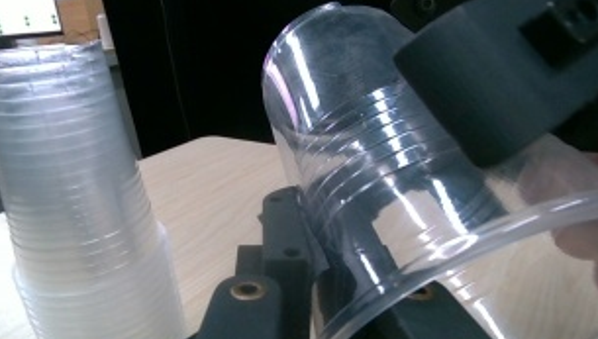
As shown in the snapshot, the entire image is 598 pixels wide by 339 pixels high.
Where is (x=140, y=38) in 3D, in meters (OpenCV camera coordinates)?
(-0.469, -0.386, 1.244)

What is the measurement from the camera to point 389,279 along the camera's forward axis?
0.07 metres

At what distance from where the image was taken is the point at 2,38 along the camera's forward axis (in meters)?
1.50

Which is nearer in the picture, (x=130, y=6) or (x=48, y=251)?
(x=48, y=251)

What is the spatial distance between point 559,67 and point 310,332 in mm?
59

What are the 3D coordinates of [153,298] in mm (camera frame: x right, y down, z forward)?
(-68, 60, 191)

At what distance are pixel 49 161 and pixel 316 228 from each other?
12.0 centimetres

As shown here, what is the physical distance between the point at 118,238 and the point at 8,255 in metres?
0.28

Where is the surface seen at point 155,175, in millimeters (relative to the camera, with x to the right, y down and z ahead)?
(-190, 8, 551)

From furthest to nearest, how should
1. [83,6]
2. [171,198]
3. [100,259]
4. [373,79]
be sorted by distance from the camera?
[83,6] > [171,198] > [100,259] > [373,79]

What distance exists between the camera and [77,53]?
0.518 ft

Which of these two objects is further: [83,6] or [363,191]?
[83,6]

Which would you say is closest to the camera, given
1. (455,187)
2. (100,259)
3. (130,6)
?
(455,187)

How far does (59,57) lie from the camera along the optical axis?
0.15 metres

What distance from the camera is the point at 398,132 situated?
8.7 centimetres

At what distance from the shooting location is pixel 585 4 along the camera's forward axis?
7.9cm

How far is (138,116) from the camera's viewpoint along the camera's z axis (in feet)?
4.48

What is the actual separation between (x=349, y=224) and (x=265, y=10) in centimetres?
110.5

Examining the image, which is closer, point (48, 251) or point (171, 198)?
point (48, 251)

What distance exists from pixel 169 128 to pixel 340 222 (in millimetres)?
1359

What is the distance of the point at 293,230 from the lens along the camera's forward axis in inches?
3.48

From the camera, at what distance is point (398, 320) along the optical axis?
6.3 centimetres
